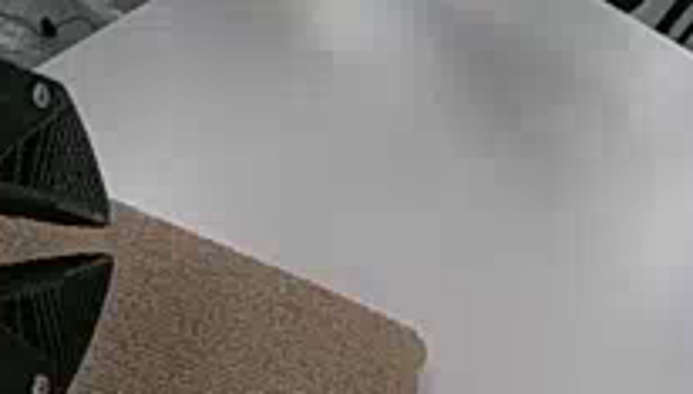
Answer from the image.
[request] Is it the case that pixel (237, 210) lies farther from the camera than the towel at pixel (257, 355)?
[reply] Yes.
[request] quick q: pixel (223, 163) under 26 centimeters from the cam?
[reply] No.
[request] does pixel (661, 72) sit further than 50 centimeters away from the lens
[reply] Yes.
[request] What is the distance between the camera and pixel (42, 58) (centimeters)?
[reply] 161.3
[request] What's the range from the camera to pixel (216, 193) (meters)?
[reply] 0.331
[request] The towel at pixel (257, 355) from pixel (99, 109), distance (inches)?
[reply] 5.9
